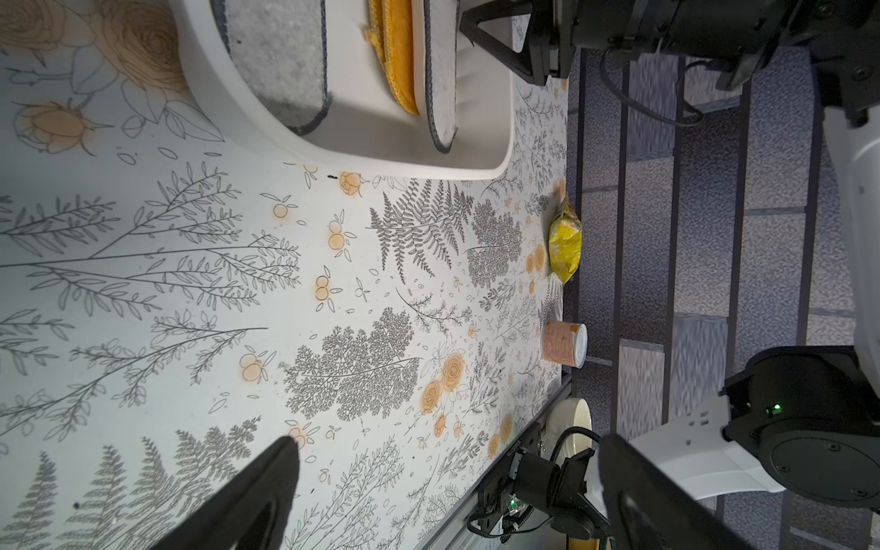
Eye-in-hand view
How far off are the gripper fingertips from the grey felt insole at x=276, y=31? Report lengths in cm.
Roughly 22.1 cm

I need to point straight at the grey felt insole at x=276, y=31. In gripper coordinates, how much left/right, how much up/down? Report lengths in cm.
Left: 9.7 cm, then up: 12.4 cm

